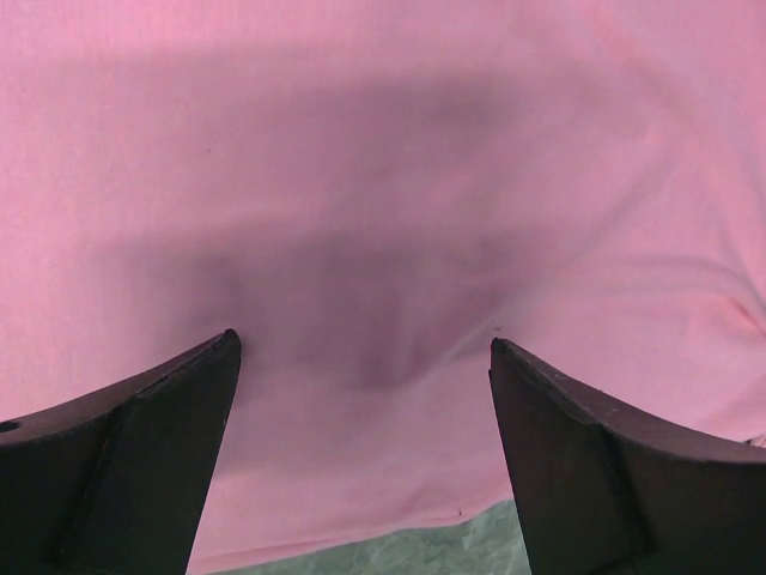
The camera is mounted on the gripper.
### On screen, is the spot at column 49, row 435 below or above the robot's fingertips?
below

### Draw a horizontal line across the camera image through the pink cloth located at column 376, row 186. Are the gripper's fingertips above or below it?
below

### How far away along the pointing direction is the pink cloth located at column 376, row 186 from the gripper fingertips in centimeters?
4.2 cm

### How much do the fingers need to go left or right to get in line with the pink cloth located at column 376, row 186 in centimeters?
right: 0.4 cm

